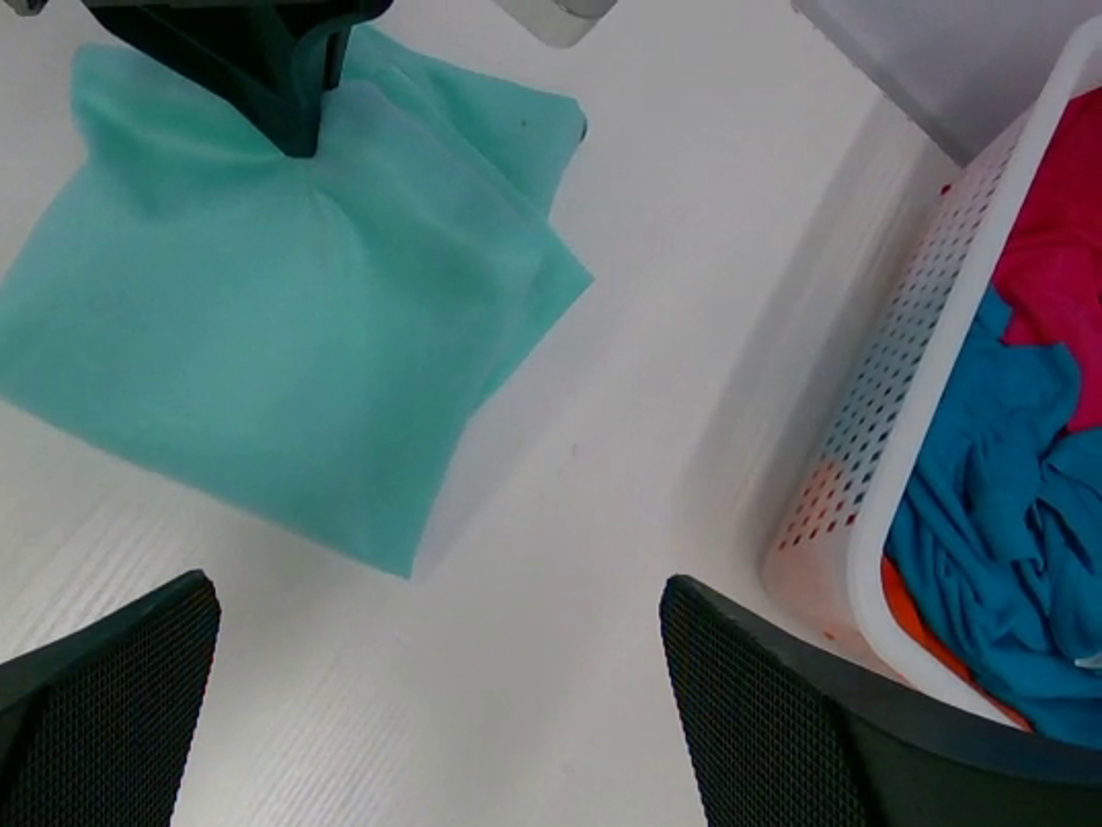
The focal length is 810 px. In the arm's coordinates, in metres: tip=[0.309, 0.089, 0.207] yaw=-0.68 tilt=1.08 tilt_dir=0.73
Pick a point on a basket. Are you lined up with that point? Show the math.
Basket: pixel (825, 553)
Spot straight below the gripper: (304, 615)
Gap right in the image ≈ 0.203 m
Gap up in the image ≈ 0.026 m
Image right, in the arm's axes = (cos(yaw), sin(yaw)) = (cos(-0.68), sin(-0.68)) = (0.778, -0.629)
Image up, in the arm's axes = (-sin(yaw), cos(yaw)) = (0.629, 0.778)
Move = gap right × image right + gap up × image up = 0.203 × (0.778, -0.629) + 0.026 × (0.629, 0.778) = (0.174, -0.107) m
Goal = tip + move = (0.309, 0.089) + (0.174, -0.107) = (0.483, -0.018) m
Distance to move = √(0.174² + (-0.107)²) = 0.204 m
Lined up (within 0.02 m)? 0.204 ≥ 0.02, so no
